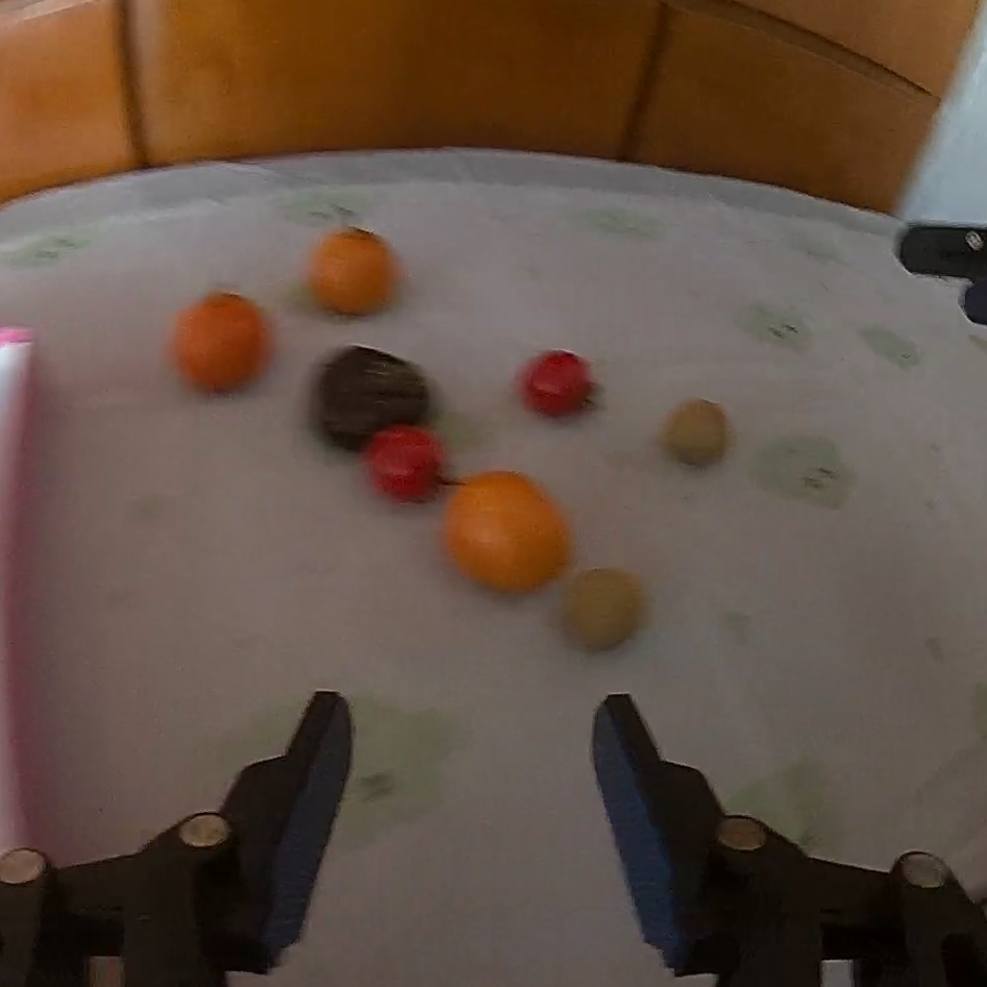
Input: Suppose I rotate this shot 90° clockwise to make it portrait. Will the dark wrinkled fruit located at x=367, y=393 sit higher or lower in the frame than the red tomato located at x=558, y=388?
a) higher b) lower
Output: a)
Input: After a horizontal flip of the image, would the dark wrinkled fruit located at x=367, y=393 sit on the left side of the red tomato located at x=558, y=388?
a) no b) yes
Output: a)
